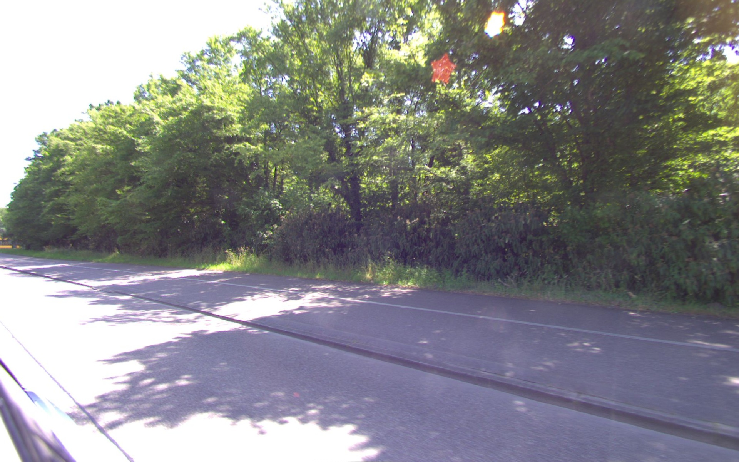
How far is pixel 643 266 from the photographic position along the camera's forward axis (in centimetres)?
866

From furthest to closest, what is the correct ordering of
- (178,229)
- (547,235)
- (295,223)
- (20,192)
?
(20,192) > (178,229) > (295,223) > (547,235)

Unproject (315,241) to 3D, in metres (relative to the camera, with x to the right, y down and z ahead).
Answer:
(-1.89, 0.47, 15.17)

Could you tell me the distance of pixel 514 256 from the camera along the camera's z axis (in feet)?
34.7

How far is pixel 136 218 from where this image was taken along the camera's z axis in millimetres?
26201

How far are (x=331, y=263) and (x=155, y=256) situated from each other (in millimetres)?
19296

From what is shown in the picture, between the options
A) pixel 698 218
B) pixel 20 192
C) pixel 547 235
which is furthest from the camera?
pixel 20 192

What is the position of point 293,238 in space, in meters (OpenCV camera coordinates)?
(-3.04, 0.37, 16.70)

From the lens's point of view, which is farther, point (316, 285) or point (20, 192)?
point (20, 192)

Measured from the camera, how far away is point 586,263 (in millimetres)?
9504

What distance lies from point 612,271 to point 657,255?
0.96m

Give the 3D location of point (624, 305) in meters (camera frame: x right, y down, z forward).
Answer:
(4.76, 1.34, 7.03)

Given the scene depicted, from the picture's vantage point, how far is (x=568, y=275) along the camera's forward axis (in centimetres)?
978

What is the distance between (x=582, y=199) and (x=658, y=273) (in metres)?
2.93

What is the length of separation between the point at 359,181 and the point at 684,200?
11.8 meters

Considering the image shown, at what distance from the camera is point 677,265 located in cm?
714

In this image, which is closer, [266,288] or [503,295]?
[503,295]

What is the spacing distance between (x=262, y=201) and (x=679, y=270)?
16.5 m

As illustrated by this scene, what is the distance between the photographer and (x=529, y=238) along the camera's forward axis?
10.7m

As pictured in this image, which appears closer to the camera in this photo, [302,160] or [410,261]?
[302,160]

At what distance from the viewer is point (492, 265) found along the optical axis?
34.6 ft

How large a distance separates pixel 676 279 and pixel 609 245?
5.11 feet

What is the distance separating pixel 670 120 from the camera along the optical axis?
1006 cm
